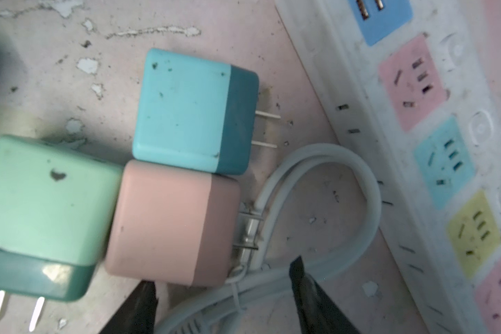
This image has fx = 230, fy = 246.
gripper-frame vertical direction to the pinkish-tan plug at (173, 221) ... up
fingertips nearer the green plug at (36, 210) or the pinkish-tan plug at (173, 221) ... the pinkish-tan plug
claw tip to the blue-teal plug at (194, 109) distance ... 2.6 inches
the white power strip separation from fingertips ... 4.5 inches
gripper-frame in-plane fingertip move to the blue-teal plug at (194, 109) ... left: 0.4 inches / up: 2.4 inches
